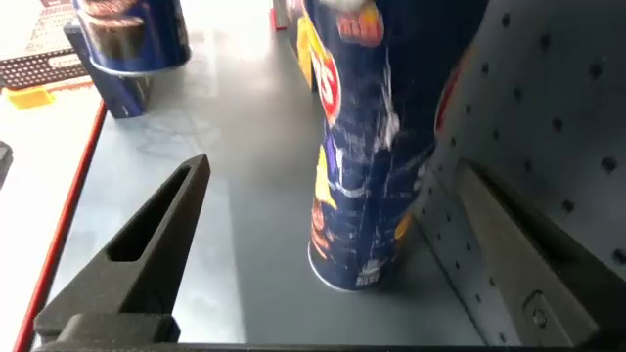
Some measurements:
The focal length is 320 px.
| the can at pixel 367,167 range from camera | 13.6cm |
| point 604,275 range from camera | 7.1cm |
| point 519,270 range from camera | 8.3cm |
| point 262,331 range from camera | 22.4cm |
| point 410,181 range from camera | 14.5cm |
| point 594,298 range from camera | 6.5cm |
